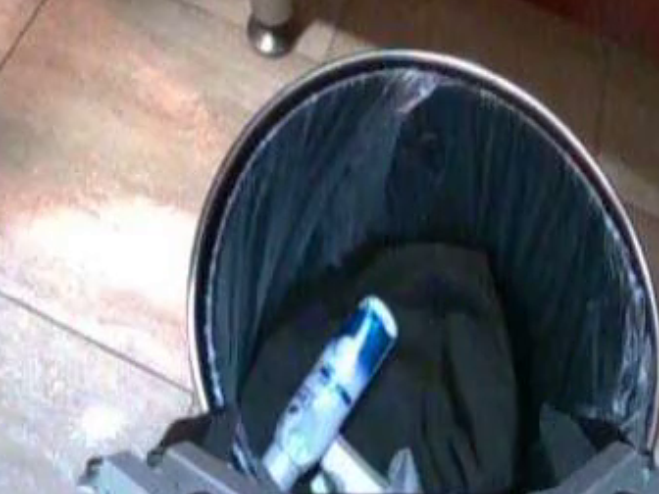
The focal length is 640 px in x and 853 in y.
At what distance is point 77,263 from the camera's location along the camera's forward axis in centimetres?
61.7

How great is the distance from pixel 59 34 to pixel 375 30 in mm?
354

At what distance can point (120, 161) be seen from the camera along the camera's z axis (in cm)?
66.0

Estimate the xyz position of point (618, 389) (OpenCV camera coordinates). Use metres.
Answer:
(0.152, 0.056, 0.332)

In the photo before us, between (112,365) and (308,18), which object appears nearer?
(112,365)

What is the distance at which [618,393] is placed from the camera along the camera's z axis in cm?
33.1

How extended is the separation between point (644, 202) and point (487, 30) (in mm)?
233

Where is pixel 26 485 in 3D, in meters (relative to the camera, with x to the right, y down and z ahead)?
(-0.250, 0.147, 0.543)

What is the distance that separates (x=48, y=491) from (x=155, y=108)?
0.302 metres

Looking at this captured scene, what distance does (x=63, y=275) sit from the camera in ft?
2.005

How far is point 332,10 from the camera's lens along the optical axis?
2.462 ft

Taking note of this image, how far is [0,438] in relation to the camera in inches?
21.83

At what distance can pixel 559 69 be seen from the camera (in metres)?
0.744

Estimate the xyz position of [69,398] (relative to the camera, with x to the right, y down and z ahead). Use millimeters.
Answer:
(-226, 99, 570)

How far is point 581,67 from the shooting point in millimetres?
747

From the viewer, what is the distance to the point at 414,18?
2.484ft

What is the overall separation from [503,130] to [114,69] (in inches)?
18.66

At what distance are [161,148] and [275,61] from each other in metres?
0.148

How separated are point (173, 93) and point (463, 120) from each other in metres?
0.402
